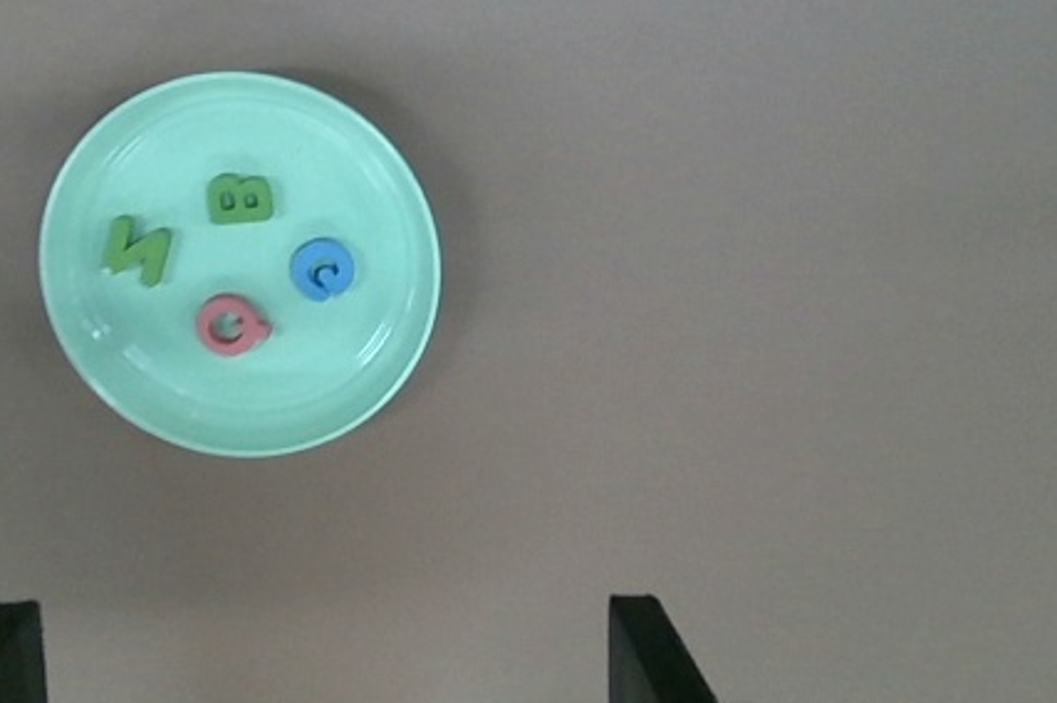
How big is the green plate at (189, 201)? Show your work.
Physical size ≈ 19.8 cm
Edge pixels: (40, 264), (439, 264)
Size in pixels = 439 - 40 = 399 px
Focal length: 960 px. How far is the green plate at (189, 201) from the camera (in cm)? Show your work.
Depth = focal length · physical size / size in pixels = 960 · 19.8 / 399 = 47.6 cm
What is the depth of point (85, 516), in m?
0.543
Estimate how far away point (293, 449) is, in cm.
49.9
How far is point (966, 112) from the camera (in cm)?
47.0
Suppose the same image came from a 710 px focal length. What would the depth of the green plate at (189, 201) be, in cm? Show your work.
Depth = focal length · physical size / size in pixels = 710 · 19.8 / 399 = 35.2 cm
